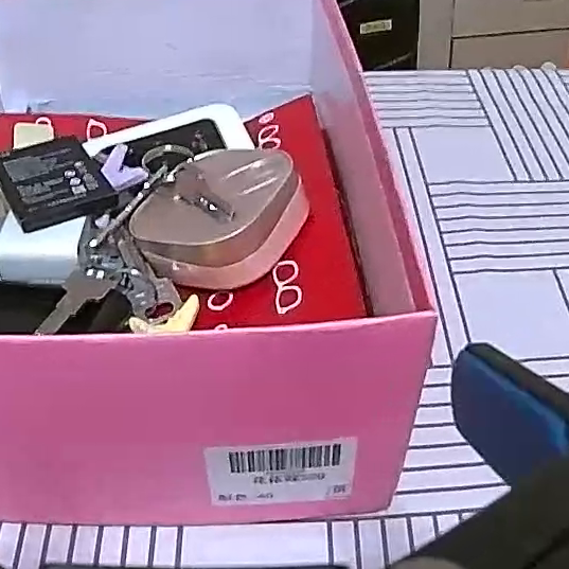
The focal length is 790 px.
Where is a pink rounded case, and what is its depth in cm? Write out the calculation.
Pixel: (224, 217)
Opposite edges: (157, 270), (294, 162)
Apparent span = √((294 − 157)² + (270 − 162)²) = 174 px
Real span ≈ 8.1 cm
Distance from the camera = focal length × real span / apparent span = 790 × 8.1 / 174 = 36.8 cm
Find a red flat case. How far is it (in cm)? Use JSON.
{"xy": [308, 254], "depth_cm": 35.8}
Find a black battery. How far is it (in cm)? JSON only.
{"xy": [54, 180], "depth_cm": 39.5}
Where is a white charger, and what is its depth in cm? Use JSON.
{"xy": [28, 254], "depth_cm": 36.5}
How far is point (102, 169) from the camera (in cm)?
41.7
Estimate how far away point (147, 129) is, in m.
0.459
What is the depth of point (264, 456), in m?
0.250
